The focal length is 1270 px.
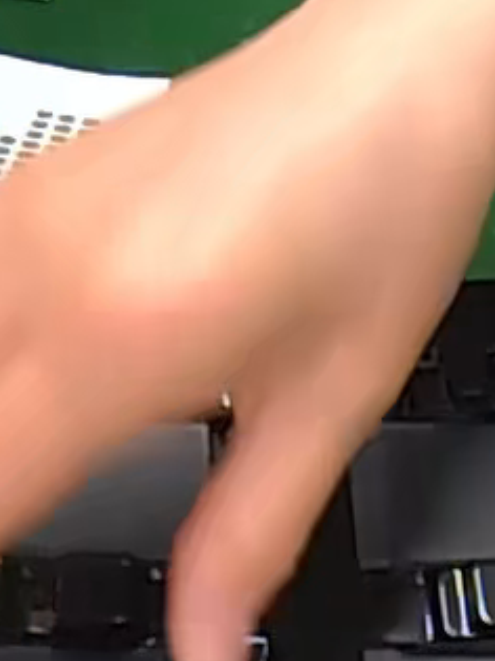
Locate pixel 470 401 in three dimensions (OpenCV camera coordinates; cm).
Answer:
(5.3, 1.7, 31.3)

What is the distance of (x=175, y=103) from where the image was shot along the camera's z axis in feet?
0.75

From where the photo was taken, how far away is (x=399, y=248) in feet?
0.70

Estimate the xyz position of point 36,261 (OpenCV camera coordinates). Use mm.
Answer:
(-34, -11, 202)

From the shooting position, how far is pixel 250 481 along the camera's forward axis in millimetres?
218

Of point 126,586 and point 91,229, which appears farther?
point 126,586

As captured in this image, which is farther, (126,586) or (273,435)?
(126,586)

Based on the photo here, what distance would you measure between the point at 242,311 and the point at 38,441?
3.8 centimetres

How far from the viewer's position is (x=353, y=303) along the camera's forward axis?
0.21 meters

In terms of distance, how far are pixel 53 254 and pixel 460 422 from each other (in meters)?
0.14

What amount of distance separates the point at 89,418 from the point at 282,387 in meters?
0.04

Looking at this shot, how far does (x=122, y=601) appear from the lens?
0.28 meters

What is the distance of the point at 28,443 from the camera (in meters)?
0.20

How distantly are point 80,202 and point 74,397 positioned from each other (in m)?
0.03

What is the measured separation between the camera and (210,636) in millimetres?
220

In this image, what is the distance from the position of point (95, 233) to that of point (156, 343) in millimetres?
20

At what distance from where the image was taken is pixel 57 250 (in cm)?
20.1

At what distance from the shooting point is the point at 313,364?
21.4 centimetres

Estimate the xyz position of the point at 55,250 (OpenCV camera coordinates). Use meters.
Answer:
(-0.031, -0.013, 0.201)

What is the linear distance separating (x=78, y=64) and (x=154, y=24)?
0.03 meters
